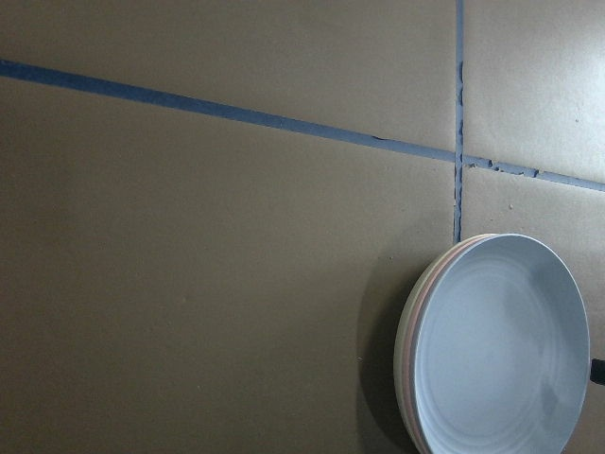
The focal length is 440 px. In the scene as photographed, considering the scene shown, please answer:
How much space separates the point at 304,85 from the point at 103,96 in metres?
0.150

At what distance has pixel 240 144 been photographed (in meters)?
0.325

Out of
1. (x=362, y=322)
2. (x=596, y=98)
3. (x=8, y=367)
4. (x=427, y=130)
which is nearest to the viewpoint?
(x=8, y=367)

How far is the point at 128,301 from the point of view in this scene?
28.5 centimetres

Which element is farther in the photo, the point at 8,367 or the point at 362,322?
the point at 362,322

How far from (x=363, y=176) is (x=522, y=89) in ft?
0.799

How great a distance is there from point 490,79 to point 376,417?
353mm

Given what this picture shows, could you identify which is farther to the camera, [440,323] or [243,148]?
[440,323]

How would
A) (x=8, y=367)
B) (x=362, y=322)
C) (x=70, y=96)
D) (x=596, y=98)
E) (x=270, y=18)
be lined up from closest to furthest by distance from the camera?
(x=8, y=367) → (x=70, y=96) → (x=270, y=18) → (x=362, y=322) → (x=596, y=98)

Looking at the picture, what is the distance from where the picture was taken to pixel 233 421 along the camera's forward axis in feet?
1.034

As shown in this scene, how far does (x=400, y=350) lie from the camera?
0.353 metres

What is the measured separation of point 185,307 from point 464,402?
27.1cm

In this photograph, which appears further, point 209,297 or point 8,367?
point 209,297

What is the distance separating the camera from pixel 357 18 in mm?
380

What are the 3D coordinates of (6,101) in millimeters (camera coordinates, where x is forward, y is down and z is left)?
(256, -75, 174)

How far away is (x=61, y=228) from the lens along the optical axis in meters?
0.268

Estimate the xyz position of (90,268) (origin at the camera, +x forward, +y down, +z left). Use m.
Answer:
(0.275, 0.024, 0.133)

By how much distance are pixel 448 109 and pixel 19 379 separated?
0.408m

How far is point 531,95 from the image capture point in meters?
0.492

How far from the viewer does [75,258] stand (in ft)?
0.889

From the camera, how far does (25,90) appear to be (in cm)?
26.1

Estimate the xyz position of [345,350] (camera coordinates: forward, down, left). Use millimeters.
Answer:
(362, 99, -35)

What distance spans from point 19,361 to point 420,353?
29.4 centimetres
